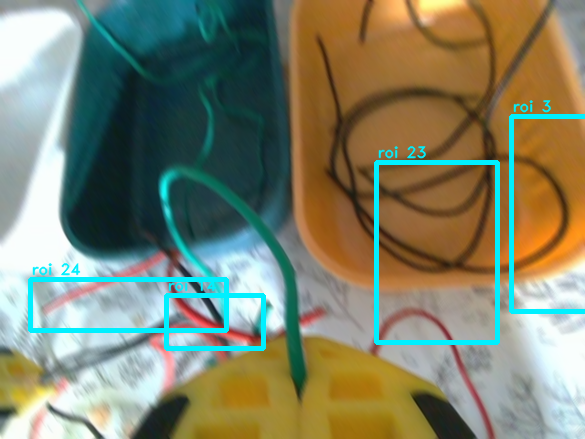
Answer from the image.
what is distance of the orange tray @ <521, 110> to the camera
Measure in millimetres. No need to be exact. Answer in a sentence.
From where the picture was taken, the orange tray @ <521, 110> is about 244 millimeters away.
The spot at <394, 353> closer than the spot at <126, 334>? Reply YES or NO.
YES
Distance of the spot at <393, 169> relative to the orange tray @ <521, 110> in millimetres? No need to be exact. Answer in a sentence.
The spot at <393, 169> lies at a distance from the orange tray @ <521, 110> of about 94 millimeters.
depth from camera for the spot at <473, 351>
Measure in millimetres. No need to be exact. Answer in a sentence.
In this image, the depth of the spot at <473, 351> is roughly 222 millimeters.
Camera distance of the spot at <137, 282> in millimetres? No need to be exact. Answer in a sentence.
The camera's distance to the spot at <137, 282> comes out to 286 millimeters.
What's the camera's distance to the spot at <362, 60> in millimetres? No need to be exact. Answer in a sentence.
From the look of it, the spot at <362, 60> is 305 millimeters from the camera.
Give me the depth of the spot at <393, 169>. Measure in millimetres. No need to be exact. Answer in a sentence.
The depth of the spot at <393, 169> is 268 millimeters.
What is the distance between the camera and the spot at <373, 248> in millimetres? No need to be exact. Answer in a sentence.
From the look of it, the spot at <373, 248> is 252 millimeters from the camera.
